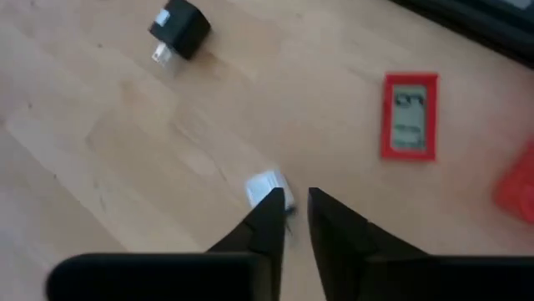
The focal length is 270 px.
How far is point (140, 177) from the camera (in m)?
0.244
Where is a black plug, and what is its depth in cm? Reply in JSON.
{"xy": [180, 28], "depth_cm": 21.6}
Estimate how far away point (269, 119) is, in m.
0.222
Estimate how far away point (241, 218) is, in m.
0.219
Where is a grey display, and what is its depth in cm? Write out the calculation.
Pixel: (409, 129)
Edges: (408, 149), (410, 85)
Size in the image = √((410 - 408)² + (149 - 85)²) = 64 px
Actual size ≈ 4.5 cm
Distance = focal length × actual size / size in the image = 270 × 4.5 / 64 = 19.0 cm
